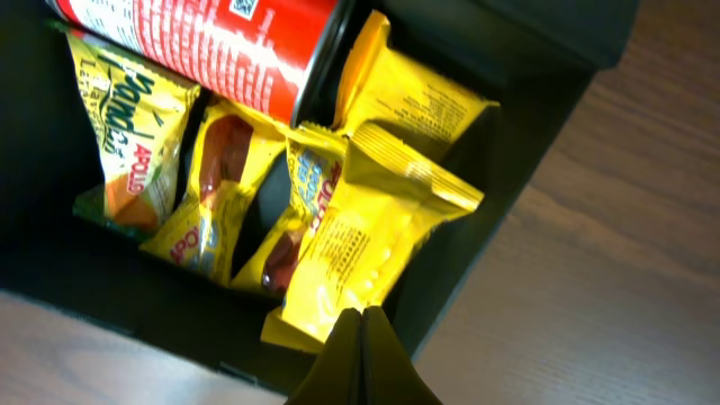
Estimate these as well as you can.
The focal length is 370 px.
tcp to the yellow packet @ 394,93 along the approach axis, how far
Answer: Approx. 10.7 centimeters
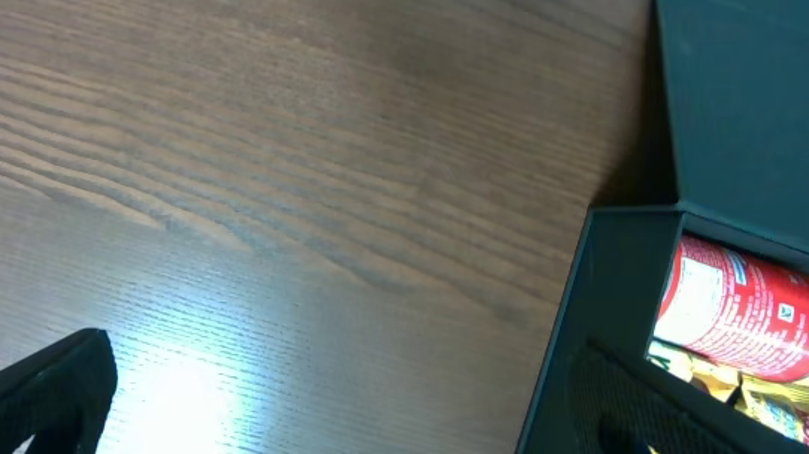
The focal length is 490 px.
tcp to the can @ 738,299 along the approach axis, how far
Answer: Approx. 13.3 centimeters
